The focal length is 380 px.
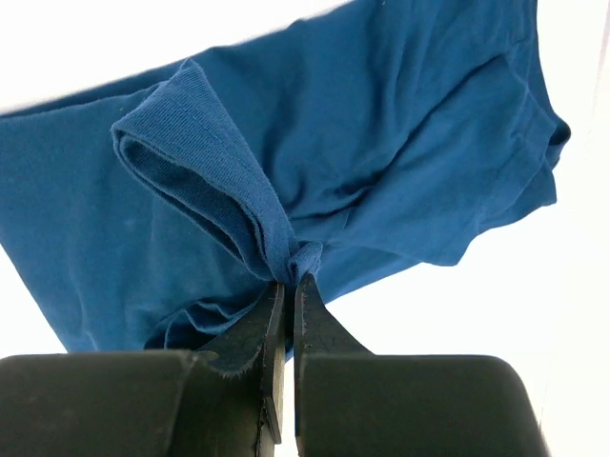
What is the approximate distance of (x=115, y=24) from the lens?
19.5cm

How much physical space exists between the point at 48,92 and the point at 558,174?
41.4 centimetres

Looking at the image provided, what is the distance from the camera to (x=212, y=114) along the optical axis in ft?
0.414

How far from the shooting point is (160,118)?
0.115 metres

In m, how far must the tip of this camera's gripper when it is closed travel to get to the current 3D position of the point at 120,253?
0.124

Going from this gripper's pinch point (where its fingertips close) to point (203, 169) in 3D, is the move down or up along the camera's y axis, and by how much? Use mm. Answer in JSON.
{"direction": "up", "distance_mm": 38}

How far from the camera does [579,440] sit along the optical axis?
1.649ft

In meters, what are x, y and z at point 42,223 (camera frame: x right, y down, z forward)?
(-0.149, -0.004, 0.209)

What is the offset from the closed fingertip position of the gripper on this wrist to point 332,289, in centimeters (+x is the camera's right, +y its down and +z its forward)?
(2.5, 2.8, 15.2)

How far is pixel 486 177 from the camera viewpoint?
0.298m

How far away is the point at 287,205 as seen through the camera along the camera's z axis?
0.255 metres

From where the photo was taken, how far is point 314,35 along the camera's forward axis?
0.227m

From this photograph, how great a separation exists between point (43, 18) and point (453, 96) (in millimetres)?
254

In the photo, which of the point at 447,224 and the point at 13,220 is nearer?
the point at 13,220

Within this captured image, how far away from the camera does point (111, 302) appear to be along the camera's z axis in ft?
0.722

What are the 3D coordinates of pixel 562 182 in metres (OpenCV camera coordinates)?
(0.252, -0.048, 0.367)

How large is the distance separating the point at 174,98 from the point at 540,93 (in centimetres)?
31.0

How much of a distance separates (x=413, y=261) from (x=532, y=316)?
219 mm

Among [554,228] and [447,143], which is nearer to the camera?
[447,143]

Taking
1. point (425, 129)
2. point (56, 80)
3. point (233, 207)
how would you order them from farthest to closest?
point (425, 129)
point (56, 80)
point (233, 207)

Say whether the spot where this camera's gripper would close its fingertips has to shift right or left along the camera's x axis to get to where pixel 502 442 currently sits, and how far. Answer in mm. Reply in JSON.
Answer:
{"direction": "right", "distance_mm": 20}

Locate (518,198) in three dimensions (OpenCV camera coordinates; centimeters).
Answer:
(17.7, -2.7, 31.3)

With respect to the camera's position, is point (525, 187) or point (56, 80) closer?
point (56, 80)

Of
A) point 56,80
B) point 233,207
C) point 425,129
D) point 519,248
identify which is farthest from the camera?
point 519,248

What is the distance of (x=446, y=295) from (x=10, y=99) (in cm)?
36.1

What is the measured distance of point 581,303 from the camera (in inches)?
17.39

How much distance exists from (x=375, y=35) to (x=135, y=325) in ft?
0.763
